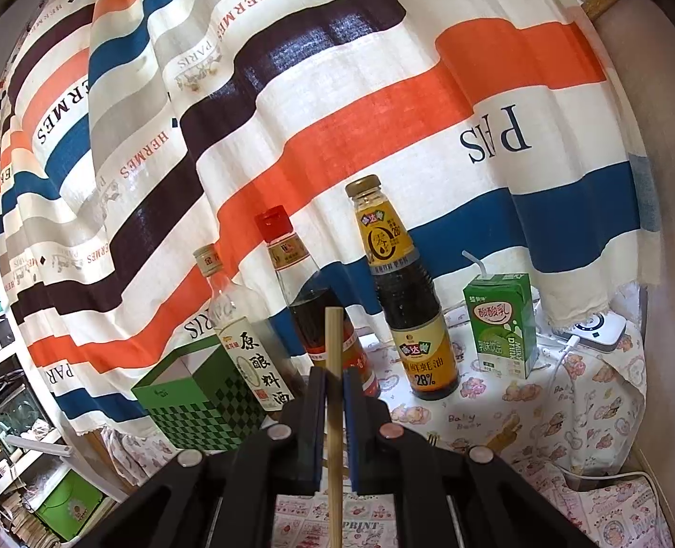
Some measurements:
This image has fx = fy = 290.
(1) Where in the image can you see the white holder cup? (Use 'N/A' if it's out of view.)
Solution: N/A
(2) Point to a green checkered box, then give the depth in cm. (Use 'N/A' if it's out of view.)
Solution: (202, 397), 30.5 centimetres
